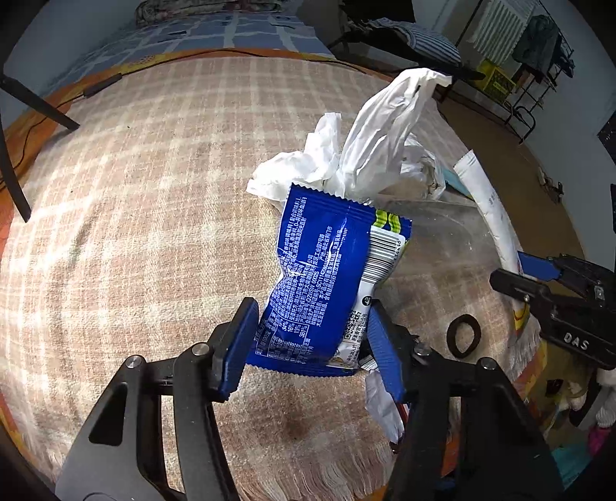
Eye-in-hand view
[INFO] estimated depth of the point at (407,333): 8.4 centimeters
[INFO] more distant of the point at (320,182) / the point at (403,257): the point at (403,257)
[INFO] depth to the point at (462,320): 15.8 centimeters
[INFO] measured depth of the point at (301,258): 10.8 centimeters
